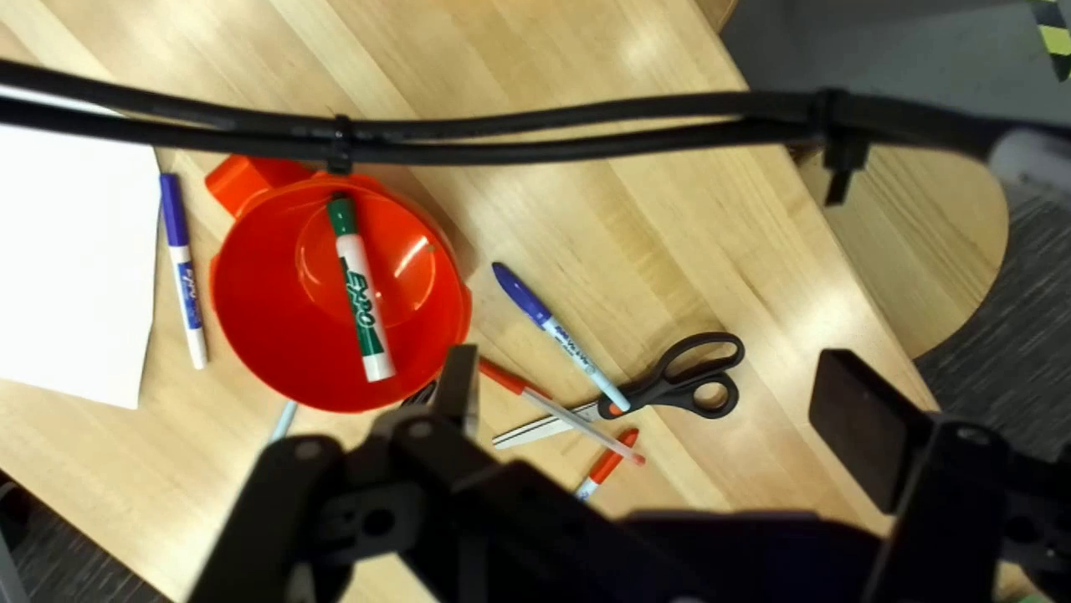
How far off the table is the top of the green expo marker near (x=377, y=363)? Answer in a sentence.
Its top is 0.062m up.

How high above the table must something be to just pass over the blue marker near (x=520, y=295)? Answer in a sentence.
Its top is 0.020m up.

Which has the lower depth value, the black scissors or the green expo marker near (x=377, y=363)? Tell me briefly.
Closer: the green expo marker

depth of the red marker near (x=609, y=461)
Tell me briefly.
About 0.476m.

